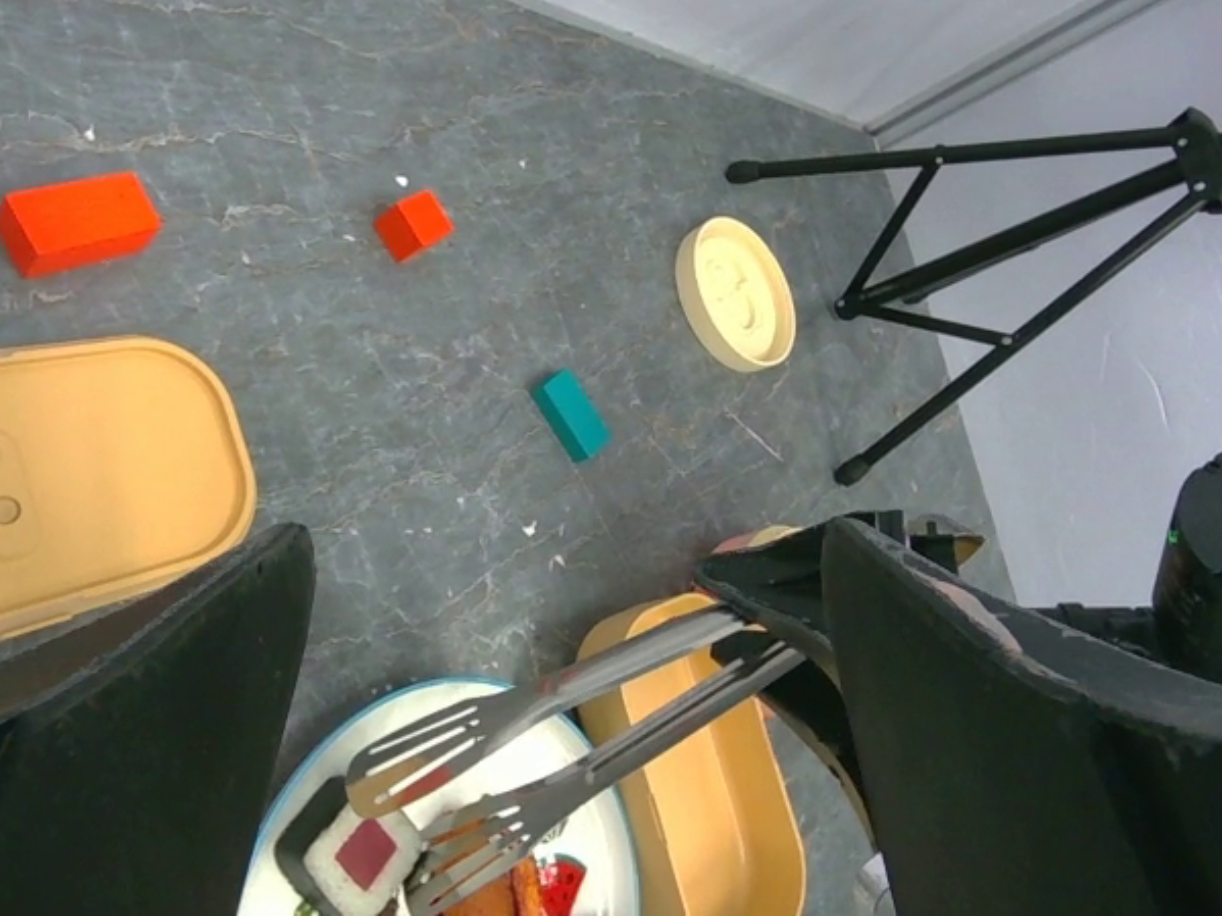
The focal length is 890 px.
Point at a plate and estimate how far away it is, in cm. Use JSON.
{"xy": [588, 843], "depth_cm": 43.5}
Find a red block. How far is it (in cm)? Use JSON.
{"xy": [72, 223], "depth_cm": 33.5}
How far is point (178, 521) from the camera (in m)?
0.35
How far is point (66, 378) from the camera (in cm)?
33.5
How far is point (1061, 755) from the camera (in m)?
0.07
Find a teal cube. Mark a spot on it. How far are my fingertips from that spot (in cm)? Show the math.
Where the fingertips would meet: at (563, 539), depth ~ 14.9 cm
Teal cube: at (564, 404), depth ~ 50.3 cm
Forward = object depth - fingertip depth = 50.3 - 14.9 = 35.4 cm
Right of the fingertips ~ -0.4 cm
Down from the fingertips ~ -3.2 cm
Total distance = sqrt(forward**2 + right**2 + down**2) = sqrt(35.4**2 + (-0.4)**2 + (-3.2)**2) = 35.5 cm
